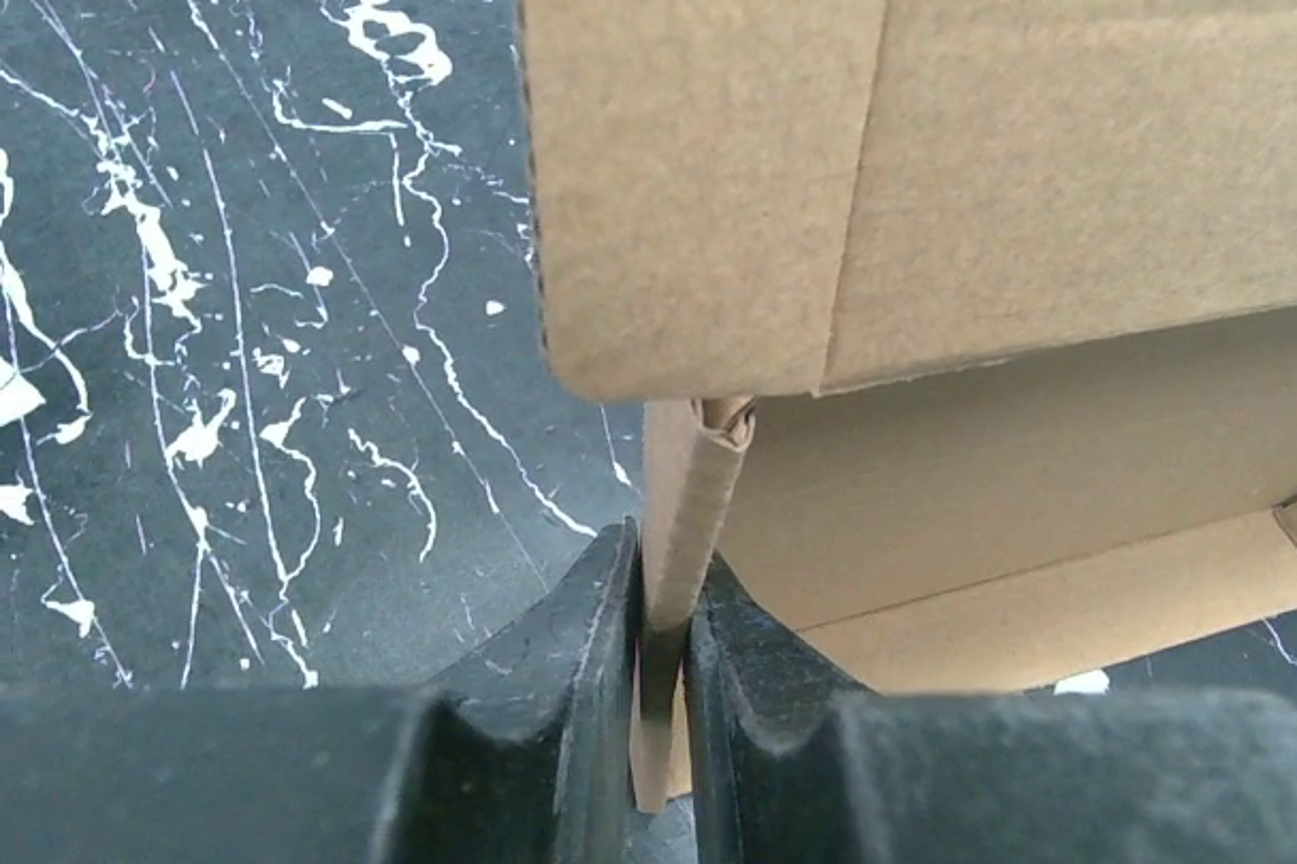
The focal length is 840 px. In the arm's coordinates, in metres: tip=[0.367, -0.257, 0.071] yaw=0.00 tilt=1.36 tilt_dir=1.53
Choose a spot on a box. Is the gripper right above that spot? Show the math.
Box: pixel (997, 201)
Spot straight below the gripper: (656, 553)
Error right in the image ≈ 0.014 m
Error up in the image ≈ -0.003 m
Image right, in the arm's axes = (cos(yaw), sin(yaw)) = (cos(0.00), sin(0.00)) = (1.000, 0.000)
Image up, in the arm's axes = (-sin(yaw), cos(yaw)) = (0.000, 1.000)
Move = error right × image right + error up × image up = 0.014 × (1.000, 0.000) + (-0.003) × (0.000, 1.000) = (0.014, -0.003) m
Goal = tip + move = (0.367, -0.257) + (0.014, -0.003) = (0.381, -0.260) m
Length of the move = √(0.014² + (-0.003)²) = 0.014 m
Lined up (within 0.02 m)? 0.014 < 0.02, so yes
